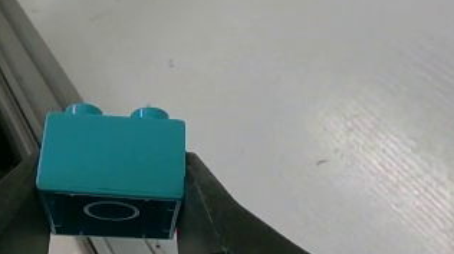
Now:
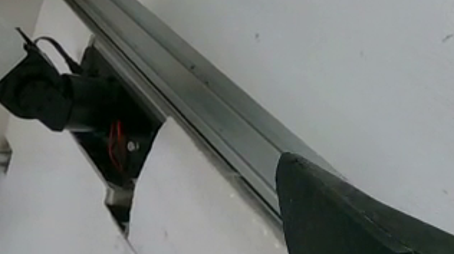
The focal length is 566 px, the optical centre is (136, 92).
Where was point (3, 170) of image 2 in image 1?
out of view
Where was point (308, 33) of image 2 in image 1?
[196, 119]
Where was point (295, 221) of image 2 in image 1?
on the gripper
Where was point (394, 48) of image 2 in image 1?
[271, 156]
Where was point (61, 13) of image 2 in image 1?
out of view
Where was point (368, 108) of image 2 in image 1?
hidden
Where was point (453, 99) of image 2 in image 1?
[310, 219]
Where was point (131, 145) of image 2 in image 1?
out of view
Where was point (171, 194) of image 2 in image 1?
hidden
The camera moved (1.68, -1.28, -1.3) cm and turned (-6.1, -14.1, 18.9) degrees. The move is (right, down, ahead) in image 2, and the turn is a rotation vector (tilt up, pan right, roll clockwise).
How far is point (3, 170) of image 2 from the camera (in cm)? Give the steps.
Match in image 1: out of view, so can't triangulate
Depth ≈ 94.6 cm
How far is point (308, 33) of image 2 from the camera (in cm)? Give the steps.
Match in image 1: (196, 119)
Lens distortion: small
Without the rotation = (196, 119) rotated by (6.1, 14.1, -18.9) degrees = (337, 13)
Shift in x = 337 - 308 = 29 px
Pixels from centre = 337 - 136 = 201 px
Depth = (focal length * move right - pixels from centre * move ahead) / shift = (566 * 1.68 - 201 * (-1.3)) / 29 = (950.88 - (-261.3)) / 29 = 1212.18 / 29 = 41.8 cm
